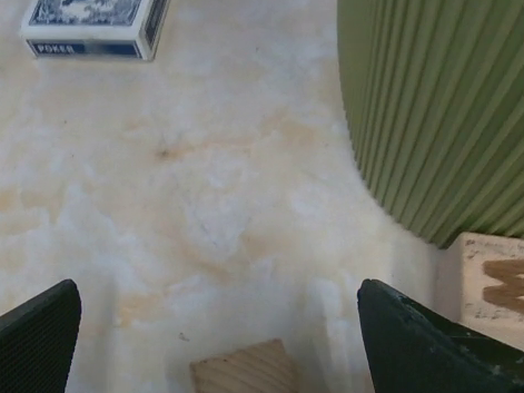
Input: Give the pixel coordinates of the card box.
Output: (x=98, y=2)
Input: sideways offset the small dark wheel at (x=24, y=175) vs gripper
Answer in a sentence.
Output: I don't see a small dark wheel.
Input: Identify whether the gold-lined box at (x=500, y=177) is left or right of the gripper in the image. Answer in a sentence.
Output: This image doesn't seem to have a gold-lined box in it.
